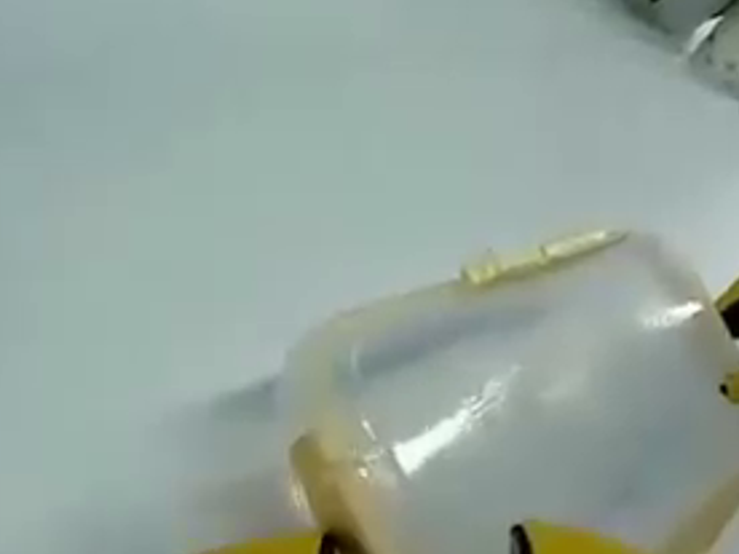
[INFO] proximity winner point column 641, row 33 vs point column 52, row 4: point column 52, row 4
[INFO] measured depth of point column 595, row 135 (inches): 15
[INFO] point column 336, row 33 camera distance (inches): 12
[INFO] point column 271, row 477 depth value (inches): 7
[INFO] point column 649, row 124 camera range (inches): 17
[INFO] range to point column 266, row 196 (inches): 9
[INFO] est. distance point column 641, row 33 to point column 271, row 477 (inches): 23
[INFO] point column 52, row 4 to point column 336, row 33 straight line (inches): 6
